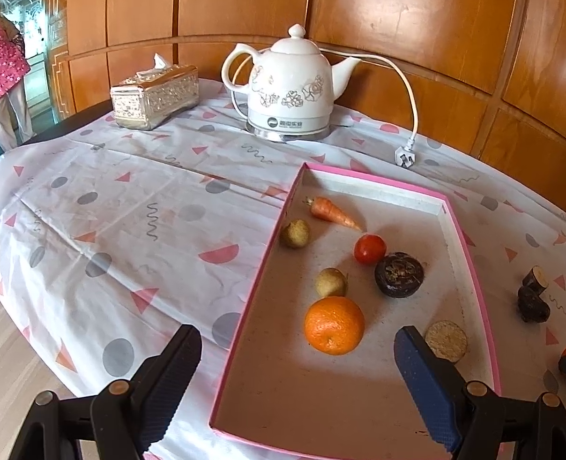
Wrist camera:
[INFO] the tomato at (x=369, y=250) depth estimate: 24.2 cm.
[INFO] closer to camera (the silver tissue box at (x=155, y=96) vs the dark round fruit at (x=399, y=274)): The dark round fruit.
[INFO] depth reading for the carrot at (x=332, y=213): 29.1 cm.
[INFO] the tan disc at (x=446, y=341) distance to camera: 16.8 cm.
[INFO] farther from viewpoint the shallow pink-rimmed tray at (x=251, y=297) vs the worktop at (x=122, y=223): The worktop.
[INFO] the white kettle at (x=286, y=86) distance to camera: 40.2 cm.
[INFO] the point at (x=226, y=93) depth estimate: 62.7 cm.
